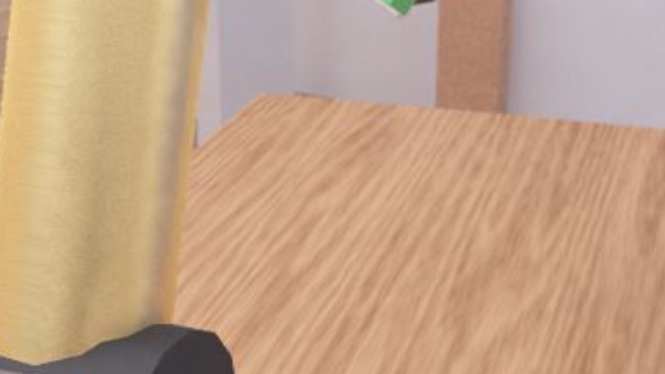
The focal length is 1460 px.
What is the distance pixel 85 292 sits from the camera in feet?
1.670

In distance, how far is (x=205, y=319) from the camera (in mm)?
859

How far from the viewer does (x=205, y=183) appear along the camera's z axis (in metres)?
1.082

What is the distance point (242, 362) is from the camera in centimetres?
80.6

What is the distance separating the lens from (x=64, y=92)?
0.505 metres

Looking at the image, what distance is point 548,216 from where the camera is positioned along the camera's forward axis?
1024 millimetres

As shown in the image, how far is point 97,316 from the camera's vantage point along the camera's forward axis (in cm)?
51.1

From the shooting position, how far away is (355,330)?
84.6cm

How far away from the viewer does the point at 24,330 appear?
51.2 centimetres
